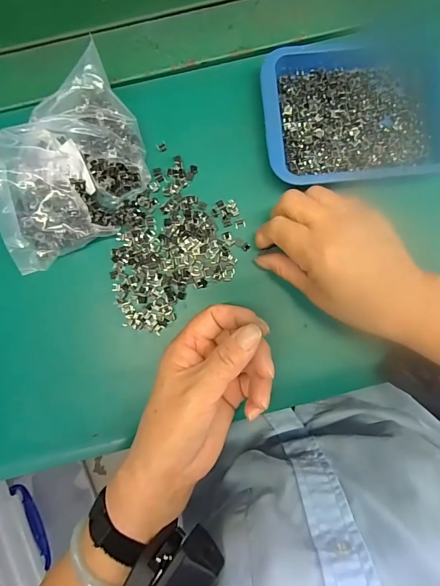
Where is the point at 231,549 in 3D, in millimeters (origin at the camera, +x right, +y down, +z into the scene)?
(8, 167, 248)

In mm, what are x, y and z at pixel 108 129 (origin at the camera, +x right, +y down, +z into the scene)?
(-90, -133, 290)

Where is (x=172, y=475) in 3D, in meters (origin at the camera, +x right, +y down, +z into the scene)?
(-0.030, 0.115, 0.239)

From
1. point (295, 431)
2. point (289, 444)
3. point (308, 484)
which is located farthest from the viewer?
point (295, 431)

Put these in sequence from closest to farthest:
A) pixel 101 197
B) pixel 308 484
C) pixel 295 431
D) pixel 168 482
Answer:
pixel 168 482 → pixel 308 484 → pixel 101 197 → pixel 295 431

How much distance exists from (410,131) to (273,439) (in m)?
0.32

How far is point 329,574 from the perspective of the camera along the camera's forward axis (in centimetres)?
20.1

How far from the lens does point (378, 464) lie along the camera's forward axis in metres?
0.28

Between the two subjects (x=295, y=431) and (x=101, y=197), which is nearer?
(x=101, y=197)

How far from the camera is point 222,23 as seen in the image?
12.21 inches

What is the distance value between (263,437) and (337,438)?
8.8cm

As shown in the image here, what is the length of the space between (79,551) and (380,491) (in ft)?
0.69

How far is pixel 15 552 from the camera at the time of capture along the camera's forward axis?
67.4cm

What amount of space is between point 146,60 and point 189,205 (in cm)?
13.6

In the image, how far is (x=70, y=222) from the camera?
291 millimetres

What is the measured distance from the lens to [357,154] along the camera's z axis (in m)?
0.30

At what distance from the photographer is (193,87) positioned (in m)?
0.31

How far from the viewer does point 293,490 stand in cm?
26.7

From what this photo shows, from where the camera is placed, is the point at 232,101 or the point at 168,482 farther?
the point at 232,101

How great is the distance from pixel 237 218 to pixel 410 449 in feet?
0.74

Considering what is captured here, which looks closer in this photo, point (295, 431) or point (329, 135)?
point (329, 135)

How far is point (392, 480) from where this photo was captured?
26.0 centimetres

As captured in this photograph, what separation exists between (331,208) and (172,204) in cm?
13.1
